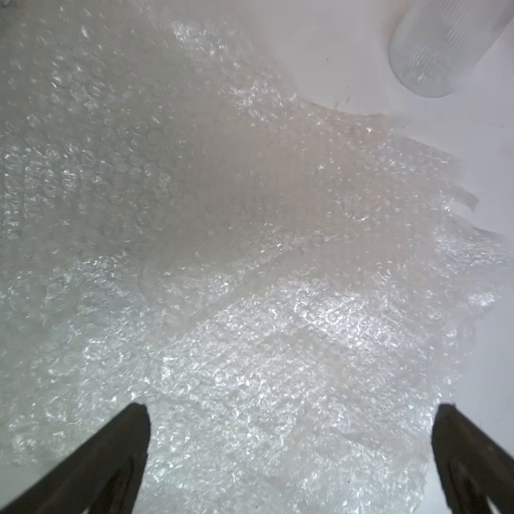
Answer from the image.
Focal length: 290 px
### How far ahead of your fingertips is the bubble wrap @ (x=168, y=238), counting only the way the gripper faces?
about 149 mm

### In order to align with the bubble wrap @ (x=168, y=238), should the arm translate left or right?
left

